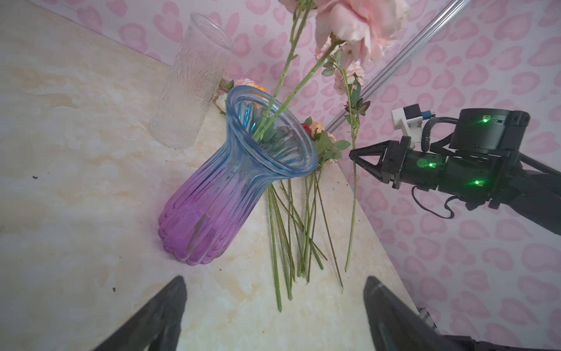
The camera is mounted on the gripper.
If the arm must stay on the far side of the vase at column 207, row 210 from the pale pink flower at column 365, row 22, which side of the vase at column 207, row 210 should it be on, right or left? left
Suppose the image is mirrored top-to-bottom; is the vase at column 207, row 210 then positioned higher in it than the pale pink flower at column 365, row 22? yes
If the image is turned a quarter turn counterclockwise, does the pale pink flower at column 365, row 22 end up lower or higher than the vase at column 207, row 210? higher
